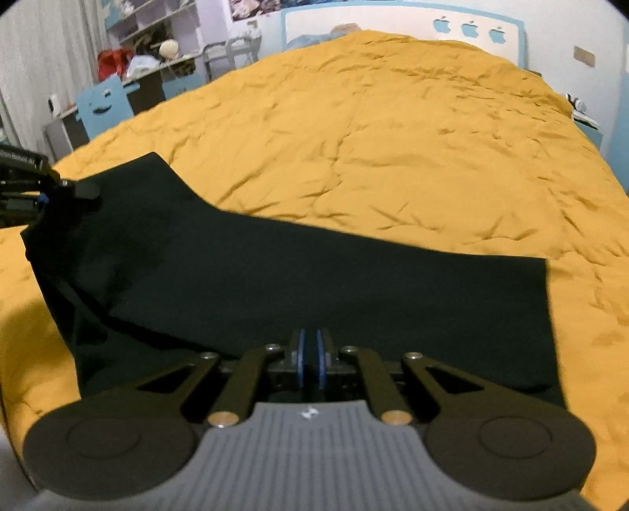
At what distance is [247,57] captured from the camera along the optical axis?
1.57 meters

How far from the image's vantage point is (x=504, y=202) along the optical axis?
0.30m

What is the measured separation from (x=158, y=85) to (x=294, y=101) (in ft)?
5.67

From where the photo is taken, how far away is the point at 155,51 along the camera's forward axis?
5.444 feet

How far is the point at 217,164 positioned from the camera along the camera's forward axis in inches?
18.37

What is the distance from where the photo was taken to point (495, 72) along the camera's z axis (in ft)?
2.75

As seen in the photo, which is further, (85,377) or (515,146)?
(515,146)

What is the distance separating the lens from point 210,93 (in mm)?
841

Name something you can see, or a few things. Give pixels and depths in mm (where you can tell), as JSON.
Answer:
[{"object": "shelf", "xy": [153, 23]}, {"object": "blanket", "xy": [393, 138], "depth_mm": 468}, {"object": "pants", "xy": [274, 283]}]

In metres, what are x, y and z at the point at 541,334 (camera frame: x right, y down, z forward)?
(0.169, 0.051, 0.163)

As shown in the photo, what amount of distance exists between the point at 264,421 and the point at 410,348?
126 millimetres

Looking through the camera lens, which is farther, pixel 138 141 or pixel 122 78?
pixel 122 78

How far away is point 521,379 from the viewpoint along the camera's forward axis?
145 millimetres

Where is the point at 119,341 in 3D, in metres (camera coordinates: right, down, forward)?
(-0.137, 0.054, 0.173)

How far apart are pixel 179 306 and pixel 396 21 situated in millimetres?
1840

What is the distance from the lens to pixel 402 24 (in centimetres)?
120.0

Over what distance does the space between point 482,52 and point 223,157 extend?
4.324 ft

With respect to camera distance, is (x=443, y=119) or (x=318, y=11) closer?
(x=443, y=119)
